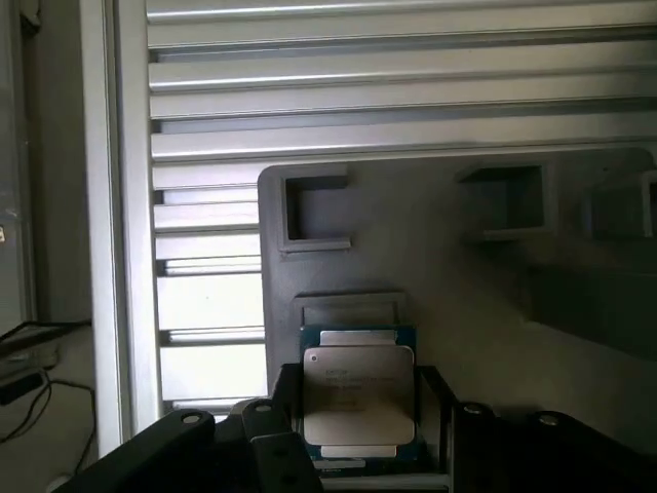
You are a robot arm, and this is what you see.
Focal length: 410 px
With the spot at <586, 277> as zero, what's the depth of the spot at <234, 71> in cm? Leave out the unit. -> 5.7
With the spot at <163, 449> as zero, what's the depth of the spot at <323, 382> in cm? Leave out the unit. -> 5.7
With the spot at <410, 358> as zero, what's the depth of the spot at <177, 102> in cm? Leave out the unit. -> 7.9
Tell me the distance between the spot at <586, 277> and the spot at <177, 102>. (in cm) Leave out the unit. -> 22.1
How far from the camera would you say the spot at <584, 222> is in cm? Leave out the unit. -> 21.4
